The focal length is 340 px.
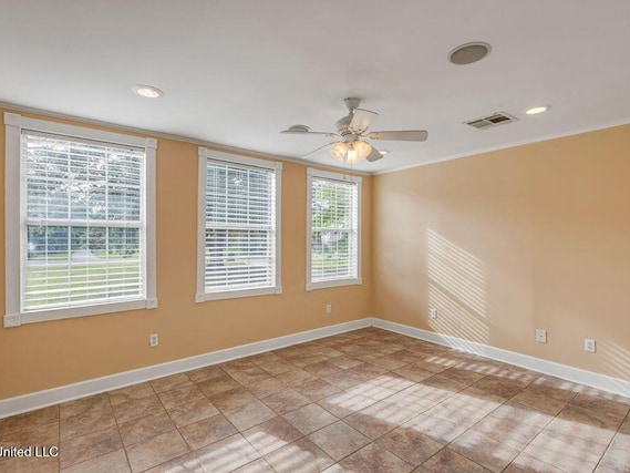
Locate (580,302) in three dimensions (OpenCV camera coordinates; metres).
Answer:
(2.66, 0.67, 3.42)

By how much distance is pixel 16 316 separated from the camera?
277 cm

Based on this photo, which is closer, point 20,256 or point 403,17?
point 403,17

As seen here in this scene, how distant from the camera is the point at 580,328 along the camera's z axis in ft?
11.2

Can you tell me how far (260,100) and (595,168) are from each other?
3233mm

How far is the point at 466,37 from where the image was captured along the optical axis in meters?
1.84

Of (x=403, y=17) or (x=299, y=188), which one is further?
(x=299, y=188)

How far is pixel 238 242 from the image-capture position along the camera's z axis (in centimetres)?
412

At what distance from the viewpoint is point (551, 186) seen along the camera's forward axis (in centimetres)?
360

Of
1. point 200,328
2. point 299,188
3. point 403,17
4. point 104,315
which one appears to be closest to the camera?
point 403,17

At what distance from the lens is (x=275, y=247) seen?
14.5ft

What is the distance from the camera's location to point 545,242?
3652mm

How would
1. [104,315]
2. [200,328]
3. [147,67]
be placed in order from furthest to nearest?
1. [200,328]
2. [104,315]
3. [147,67]

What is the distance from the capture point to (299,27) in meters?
1.76

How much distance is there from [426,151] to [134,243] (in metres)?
3.46

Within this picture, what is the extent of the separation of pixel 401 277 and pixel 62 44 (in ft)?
15.0

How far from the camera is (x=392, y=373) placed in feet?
11.8

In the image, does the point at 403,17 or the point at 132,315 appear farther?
the point at 132,315

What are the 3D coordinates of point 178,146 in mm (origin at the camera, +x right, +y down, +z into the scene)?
(-1455, -956, 3626)

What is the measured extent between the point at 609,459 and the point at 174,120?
165 inches

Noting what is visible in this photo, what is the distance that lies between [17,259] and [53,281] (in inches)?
12.5

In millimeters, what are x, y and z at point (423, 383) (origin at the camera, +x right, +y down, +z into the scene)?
(1072, 1458, 3372)

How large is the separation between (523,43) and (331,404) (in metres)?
2.90
